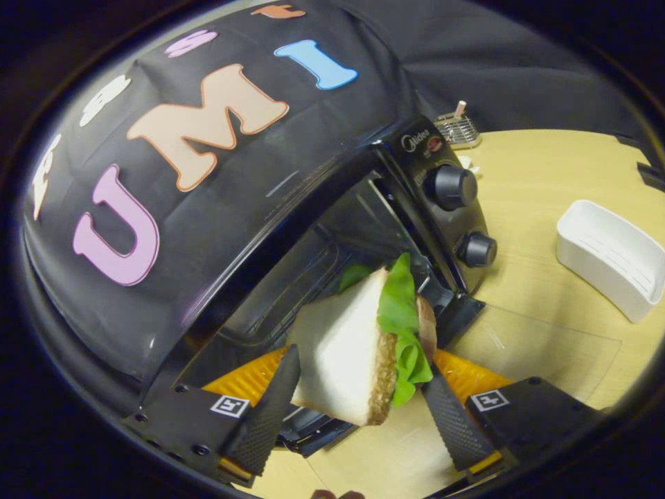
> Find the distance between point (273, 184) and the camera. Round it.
21 in
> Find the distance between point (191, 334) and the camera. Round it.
4 in
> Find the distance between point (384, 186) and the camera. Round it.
5 in
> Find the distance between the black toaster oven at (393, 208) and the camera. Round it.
6 in
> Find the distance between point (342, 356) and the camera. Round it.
5 in
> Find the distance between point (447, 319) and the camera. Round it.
7 in
